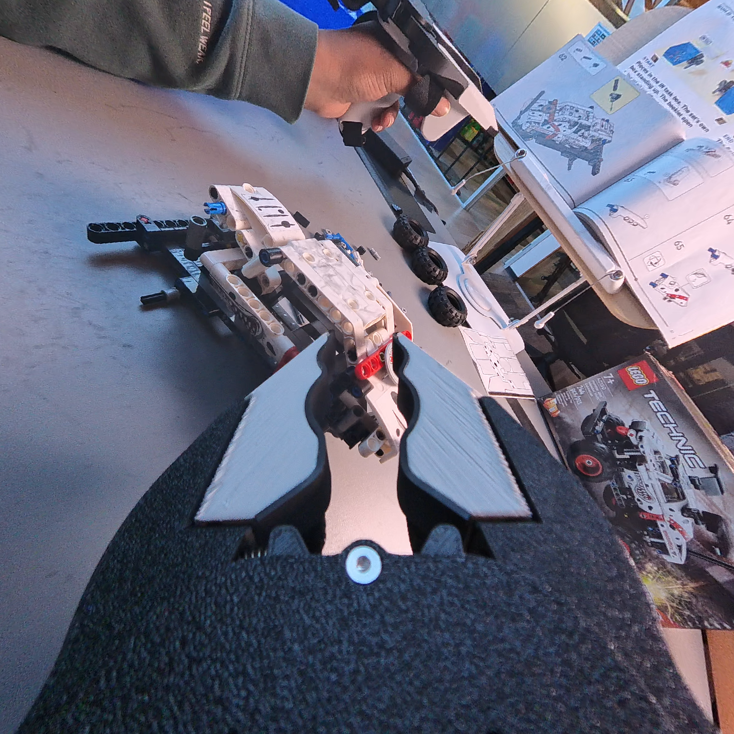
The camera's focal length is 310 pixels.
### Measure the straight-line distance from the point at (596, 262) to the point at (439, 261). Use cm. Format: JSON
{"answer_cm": 18.2}

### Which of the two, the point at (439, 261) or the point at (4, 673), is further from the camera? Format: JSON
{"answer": "point at (439, 261)"}

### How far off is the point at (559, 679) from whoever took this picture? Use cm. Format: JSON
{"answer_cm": 4.0}

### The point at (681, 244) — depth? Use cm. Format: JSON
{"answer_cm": 32.0}

